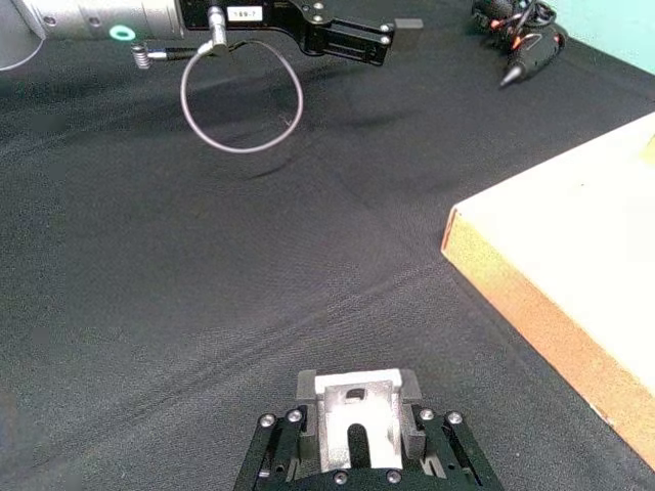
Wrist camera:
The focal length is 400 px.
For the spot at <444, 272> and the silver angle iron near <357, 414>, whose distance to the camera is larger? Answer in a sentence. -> Of the spot at <444, 272> and the silver angle iron near <357, 414>, the camera is farther from the spot at <444, 272>.
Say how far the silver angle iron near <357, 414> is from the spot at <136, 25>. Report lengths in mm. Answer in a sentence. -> Measured point to point, the silver angle iron near <357, 414> and the spot at <136, 25> are 243 millimetres apart.
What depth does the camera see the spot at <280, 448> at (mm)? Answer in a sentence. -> Along the camera's viewing axis, the spot at <280, 448> is 121 millimetres out.
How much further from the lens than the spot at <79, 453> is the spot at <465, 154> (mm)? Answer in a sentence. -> The spot at <465, 154> is more remote from the camera than the spot at <79, 453> by 137 millimetres.
